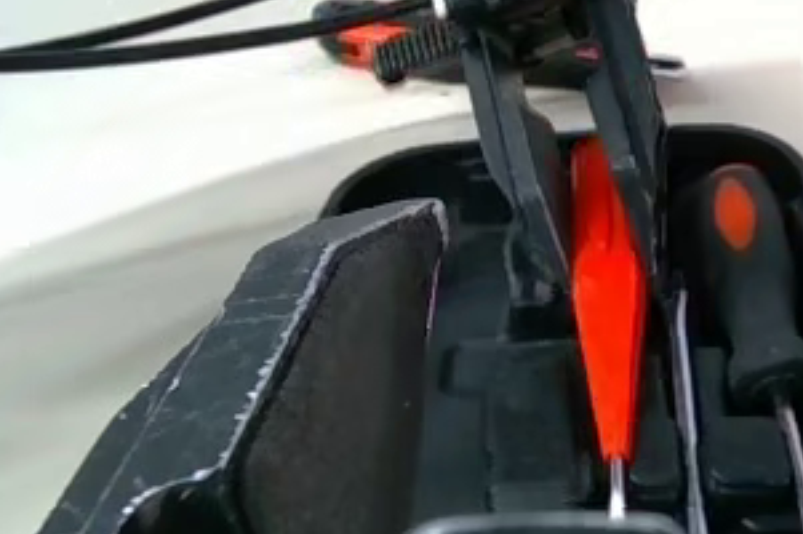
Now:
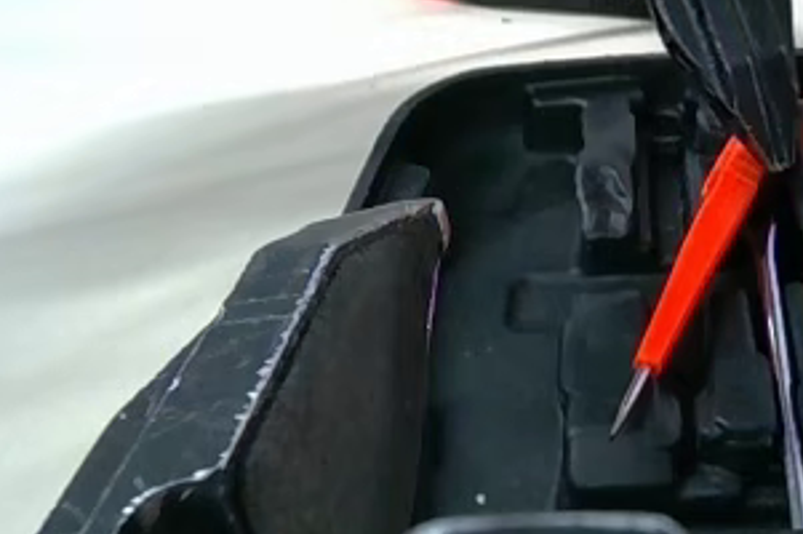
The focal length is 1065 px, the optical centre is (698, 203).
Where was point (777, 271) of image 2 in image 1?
[686, 336]
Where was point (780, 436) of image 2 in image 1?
[684, 490]
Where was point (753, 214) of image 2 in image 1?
[664, 284]
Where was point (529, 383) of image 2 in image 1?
[456, 445]
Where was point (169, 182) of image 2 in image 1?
[120, 258]
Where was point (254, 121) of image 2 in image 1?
[203, 197]
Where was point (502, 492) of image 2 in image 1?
out of view
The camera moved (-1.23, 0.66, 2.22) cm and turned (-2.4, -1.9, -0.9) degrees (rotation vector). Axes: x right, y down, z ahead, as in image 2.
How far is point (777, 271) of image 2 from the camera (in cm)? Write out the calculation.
Match in image 1: (686, 336)
Lens distortion: small
Corrected for the turn = (686, 336) rotated by (2.4, 1.9, 0.9) degrees = (720, 291)
Parallax in x = 720 - 777 = -57 px
Pixels from centre = 720 - 698 = 22 px
Depth = (focal length * move right - pixels from centre * move ahead) / parallax = (1065 * (-1.23) - 22 * 2.22) / (-57) = (-1309.95 - 48.84) / (-57) = -1358.79 / (-57) = 23.8 cm
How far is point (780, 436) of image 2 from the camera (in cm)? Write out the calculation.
Match in image 1: (684, 490)
Lens distortion: small
Corrected for the turn = (684, 490) rotated by (2.4, 1.9, 0.9) degrees = (715, 443)
Parallax in x = 715 - 780 = -65 px
Pixels from centre = 715 - 698 = 17 px
Depth = (focal length * move right - pixels from centre * move ahead) / parallax = (1065 * (-1.23) - 17 * 2.22) / (-65) = (-1309.95 - 37.74) / (-65) = -1347.69 / (-65) = 20.7 cm
